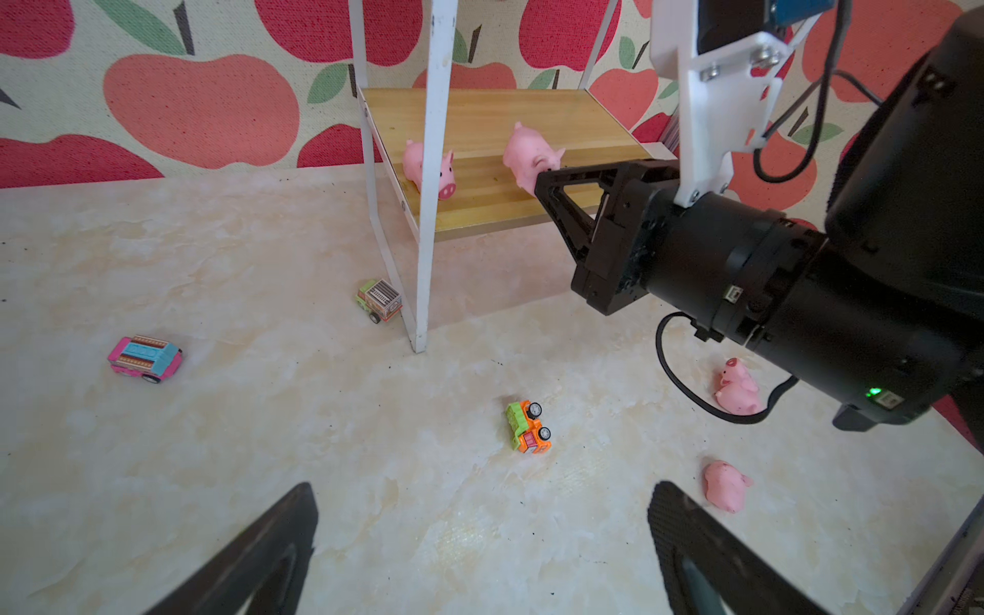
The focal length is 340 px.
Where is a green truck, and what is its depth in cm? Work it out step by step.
Location: (380, 301)
Opposite edges: (365, 283), (394, 314)
Span in the image = sqrt((394 - 365)**2 + (314 - 283)**2) = 42 px
Physical span ~ 4.7 cm
Depth = focal length * physical span / span in the image = 340 * 4.7 / 42 = 38.0 cm
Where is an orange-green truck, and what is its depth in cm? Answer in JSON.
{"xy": [528, 427], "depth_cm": 32.9}
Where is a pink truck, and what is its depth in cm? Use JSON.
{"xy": [145, 357], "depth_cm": 28.6}
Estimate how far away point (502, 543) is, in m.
0.295
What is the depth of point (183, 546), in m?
0.252
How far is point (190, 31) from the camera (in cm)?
36.5
